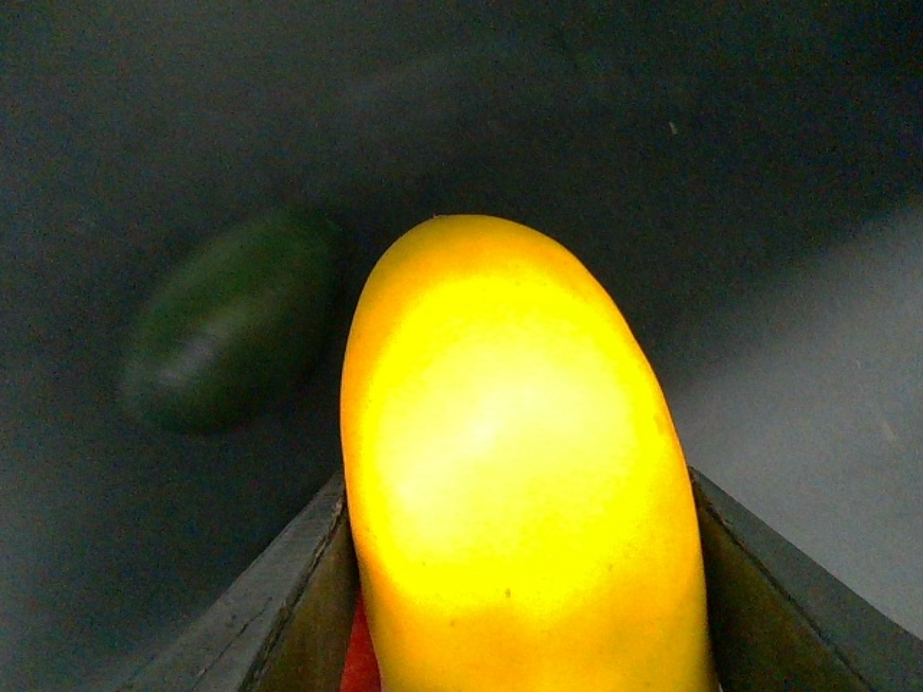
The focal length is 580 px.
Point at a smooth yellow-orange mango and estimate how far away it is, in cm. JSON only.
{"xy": [505, 463], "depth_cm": 7.2}
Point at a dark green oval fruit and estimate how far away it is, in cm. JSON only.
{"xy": [232, 339], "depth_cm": 20.8}
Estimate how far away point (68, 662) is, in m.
0.254
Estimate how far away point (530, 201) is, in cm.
24.8
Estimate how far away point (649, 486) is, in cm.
7.5
